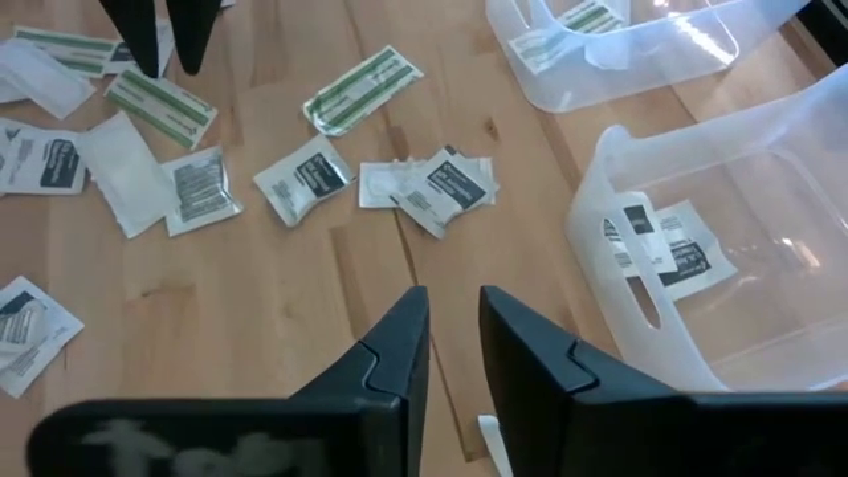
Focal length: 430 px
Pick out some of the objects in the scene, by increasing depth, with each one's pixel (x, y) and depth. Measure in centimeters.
1. white packet: [62, 326], 25.6 cm
2. white packet: [701, 261], 26.4 cm
3. white packet: [637, 207], 28.1 cm
4. white packet: [445, 187], 28.8 cm
5. white packet: [139, 194], 28.8 cm
6. white packet: [200, 179], 29.3 cm
7. white packet: [316, 172], 29.4 cm
8. white packet: [378, 180], 29.4 cm
9. white packet: [37, 162], 29.4 cm
10. clear plastic bin: [770, 180], 29.5 cm
11. green striped bandage packet: [335, 109], 31.5 cm
12. white packet: [29, 69], 32.3 cm
13. clear plastic bin: [559, 64], 32.4 cm
14. green striped bandage packet: [89, 57], 33.0 cm

